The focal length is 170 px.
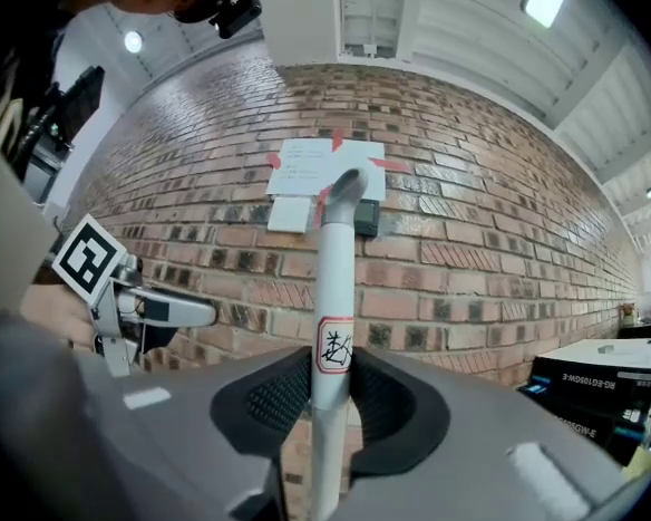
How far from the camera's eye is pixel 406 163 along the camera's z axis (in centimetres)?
39.8

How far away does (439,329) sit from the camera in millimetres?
293

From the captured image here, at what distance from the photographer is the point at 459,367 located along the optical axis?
0.266 m

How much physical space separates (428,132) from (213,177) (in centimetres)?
70.7

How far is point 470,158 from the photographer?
392 mm

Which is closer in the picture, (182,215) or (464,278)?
(464,278)

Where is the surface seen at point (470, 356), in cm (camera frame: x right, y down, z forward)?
(32.1, 21.1, 26.8)

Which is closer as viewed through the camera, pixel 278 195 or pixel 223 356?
pixel 223 356

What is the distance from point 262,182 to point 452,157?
56.2 centimetres

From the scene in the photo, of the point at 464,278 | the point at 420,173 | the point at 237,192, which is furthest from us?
the point at 237,192

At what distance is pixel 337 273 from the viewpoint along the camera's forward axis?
101mm

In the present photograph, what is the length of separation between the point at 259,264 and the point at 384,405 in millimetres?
349

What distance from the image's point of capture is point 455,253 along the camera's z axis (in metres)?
0.327

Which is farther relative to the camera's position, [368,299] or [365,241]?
[365,241]

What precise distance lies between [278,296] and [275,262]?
7.2cm

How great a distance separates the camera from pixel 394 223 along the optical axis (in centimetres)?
35.7

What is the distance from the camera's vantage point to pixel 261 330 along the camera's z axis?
0.325 metres

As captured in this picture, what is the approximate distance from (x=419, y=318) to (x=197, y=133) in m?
1.047

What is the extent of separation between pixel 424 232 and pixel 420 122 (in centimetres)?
44.4

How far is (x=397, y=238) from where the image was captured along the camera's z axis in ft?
1.140

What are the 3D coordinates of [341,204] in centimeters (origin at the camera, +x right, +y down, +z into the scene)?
(1.0, -3.7, 10.8)

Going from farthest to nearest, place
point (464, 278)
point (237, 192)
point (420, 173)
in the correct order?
point (237, 192)
point (420, 173)
point (464, 278)

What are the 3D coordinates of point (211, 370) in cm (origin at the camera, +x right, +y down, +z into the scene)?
(-5.6, 5.3, 6.4)
